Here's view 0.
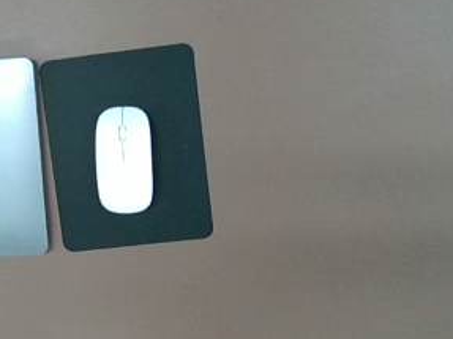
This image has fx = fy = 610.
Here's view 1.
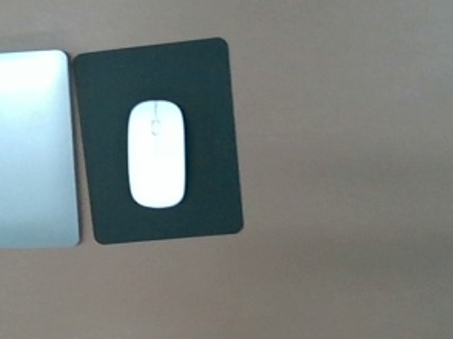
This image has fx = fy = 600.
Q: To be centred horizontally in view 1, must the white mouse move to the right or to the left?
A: right
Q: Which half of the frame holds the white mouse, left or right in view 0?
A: left
